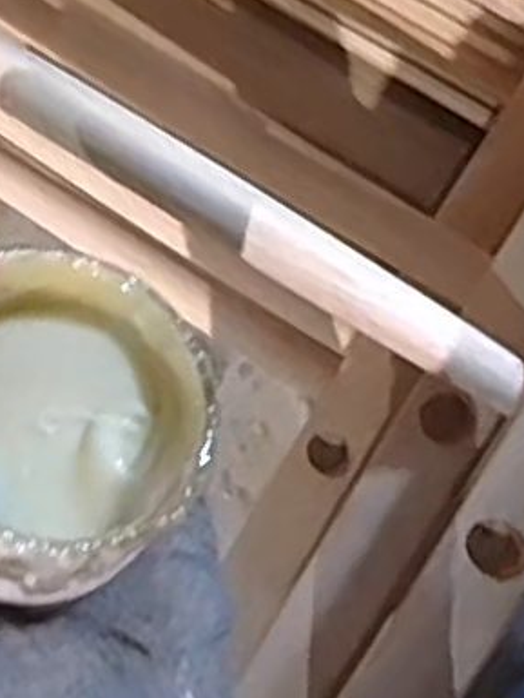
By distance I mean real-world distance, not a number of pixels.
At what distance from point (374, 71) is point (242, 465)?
1.077 feet

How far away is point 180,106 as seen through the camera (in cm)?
42.6

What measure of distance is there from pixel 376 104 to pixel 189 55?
117 mm

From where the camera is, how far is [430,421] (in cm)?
43.1

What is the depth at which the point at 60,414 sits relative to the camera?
0.971 feet

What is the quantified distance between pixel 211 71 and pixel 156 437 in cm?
41.4

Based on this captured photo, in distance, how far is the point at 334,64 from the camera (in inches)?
25.79

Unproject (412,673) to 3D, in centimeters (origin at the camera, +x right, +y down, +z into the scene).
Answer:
(5.0, 11.0, 41.3)

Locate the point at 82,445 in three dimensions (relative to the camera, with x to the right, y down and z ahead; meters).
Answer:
(-0.047, 0.025, 0.293)

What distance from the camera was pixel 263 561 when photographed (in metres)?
0.524

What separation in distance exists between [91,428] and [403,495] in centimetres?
17.2

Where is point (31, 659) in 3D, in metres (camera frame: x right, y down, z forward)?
(-0.055, 0.073, 0.271)

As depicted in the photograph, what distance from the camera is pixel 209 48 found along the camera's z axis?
25.89 inches

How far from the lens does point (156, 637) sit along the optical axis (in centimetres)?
29.4

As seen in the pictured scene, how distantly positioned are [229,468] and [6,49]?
0.507 metres

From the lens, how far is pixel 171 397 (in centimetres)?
29.3

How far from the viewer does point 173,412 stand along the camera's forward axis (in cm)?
29.2
